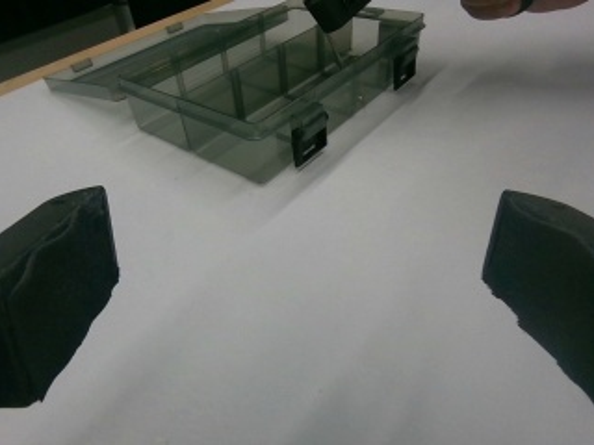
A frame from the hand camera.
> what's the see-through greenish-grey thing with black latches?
it's a plastic organizer box with compartments and an open lid.
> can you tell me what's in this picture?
an open, clear grey-green compartment box sits on a white table, with dark gripper fingers at both sides and part of a hand at the top right.
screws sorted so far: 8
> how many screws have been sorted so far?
8 screws have been sorted so far.
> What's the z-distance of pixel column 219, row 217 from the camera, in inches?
8.5
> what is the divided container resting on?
a white surface
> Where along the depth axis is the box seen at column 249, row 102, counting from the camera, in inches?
11.3
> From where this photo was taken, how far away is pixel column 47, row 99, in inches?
13.5
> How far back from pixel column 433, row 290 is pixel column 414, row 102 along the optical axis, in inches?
4.9
